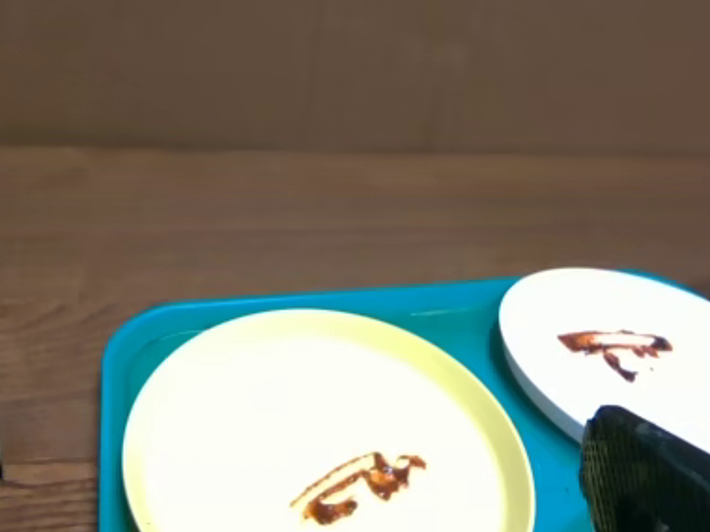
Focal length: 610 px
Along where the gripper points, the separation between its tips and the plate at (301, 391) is 18.1 cm.
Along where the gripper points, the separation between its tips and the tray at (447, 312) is 26.6 cm.
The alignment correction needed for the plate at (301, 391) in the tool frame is 0.6 cm to the right and 15.5 cm down.
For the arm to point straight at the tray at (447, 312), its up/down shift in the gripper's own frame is 16.3 cm down.
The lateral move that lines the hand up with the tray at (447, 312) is 10.5 cm to the right.
